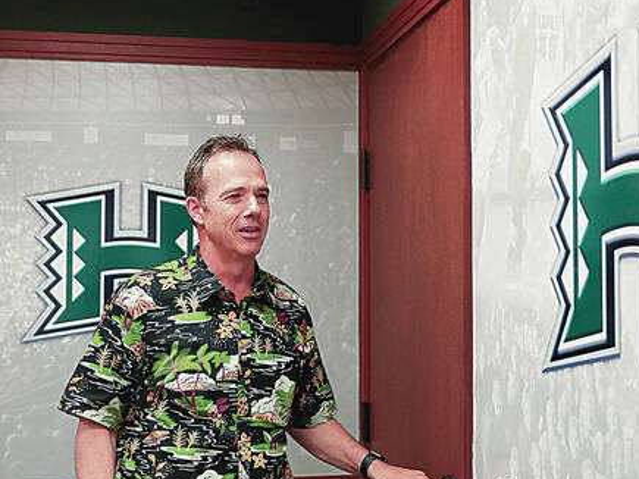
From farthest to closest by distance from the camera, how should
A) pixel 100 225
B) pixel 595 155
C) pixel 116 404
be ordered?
pixel 100 225, pixel 116 404, pixel 595 155

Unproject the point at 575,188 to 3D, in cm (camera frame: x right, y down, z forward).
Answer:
(42, -8, 147)

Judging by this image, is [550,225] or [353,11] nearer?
[550,225]

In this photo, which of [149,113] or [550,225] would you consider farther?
[149,113]

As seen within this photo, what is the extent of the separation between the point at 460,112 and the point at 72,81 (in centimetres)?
144

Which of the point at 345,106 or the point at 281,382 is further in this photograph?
the point at 345,106

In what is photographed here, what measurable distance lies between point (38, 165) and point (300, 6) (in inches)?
40.1

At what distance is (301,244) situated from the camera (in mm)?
3008

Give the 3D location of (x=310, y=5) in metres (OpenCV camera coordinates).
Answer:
(-0.03, -0.80, 3.06)

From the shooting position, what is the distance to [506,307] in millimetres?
1773

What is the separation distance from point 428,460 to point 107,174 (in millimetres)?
1389

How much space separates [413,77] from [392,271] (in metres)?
0.58

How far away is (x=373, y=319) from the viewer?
2.89m

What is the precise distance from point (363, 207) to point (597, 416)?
1.68 metres

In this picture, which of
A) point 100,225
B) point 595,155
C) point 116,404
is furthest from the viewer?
point 100,225

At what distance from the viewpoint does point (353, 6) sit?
122 inches

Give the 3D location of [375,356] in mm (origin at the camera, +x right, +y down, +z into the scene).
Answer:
(179, 374, 2876)

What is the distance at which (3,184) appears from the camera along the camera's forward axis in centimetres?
286

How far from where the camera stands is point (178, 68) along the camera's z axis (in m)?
2.97

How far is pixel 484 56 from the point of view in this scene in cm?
188

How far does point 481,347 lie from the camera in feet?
6.25

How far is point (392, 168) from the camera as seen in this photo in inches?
105

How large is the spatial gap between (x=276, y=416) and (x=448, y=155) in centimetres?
74
